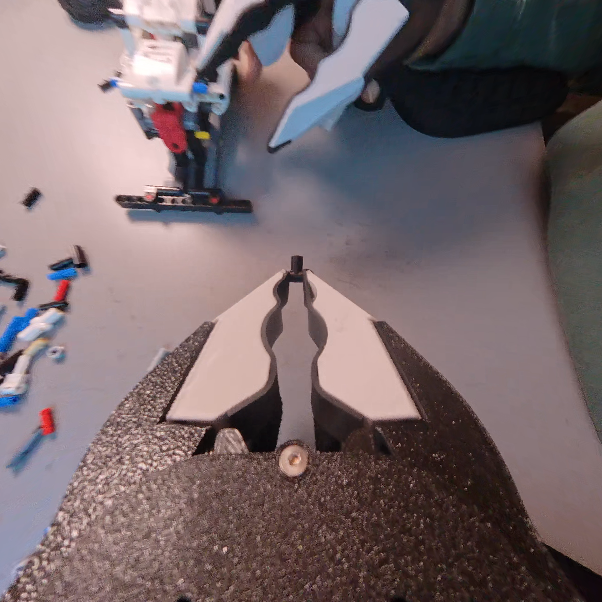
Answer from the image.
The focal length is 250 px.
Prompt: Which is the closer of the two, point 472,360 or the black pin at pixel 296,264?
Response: black pin at pixel 296,264

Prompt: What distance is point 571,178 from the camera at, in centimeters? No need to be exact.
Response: 21

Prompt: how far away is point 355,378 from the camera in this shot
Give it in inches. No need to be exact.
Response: 3

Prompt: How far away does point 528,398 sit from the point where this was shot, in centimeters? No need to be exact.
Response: 18

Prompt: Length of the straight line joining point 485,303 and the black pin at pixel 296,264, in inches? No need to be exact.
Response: 6

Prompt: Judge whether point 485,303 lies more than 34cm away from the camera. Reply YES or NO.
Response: NO

